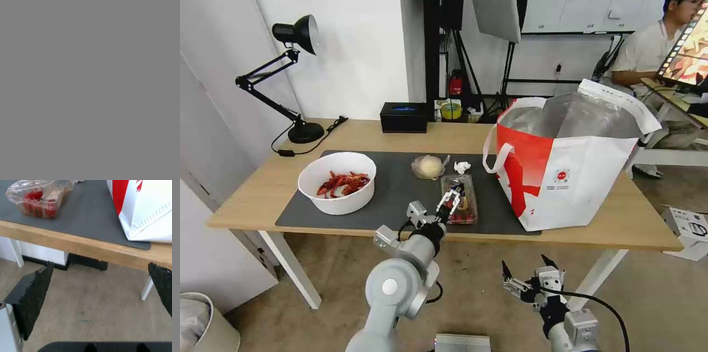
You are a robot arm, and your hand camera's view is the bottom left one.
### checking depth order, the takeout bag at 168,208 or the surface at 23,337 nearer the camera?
surface at 23,337

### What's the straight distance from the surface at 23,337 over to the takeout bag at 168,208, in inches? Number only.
9.2

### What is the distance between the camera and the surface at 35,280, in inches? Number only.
3.6

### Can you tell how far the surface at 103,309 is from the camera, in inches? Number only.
40.4

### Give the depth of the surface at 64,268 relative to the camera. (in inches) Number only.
50.7

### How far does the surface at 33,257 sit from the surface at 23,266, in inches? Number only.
5.1

